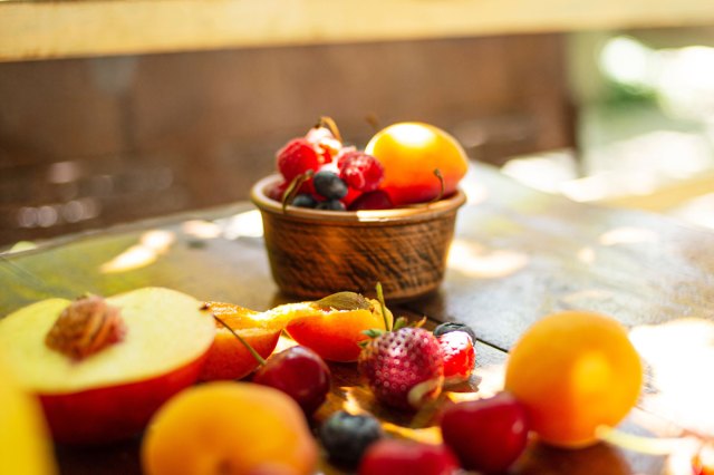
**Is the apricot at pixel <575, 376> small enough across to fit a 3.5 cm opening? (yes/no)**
no

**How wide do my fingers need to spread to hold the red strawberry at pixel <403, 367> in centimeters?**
3.3

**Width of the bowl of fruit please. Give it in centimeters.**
10.0

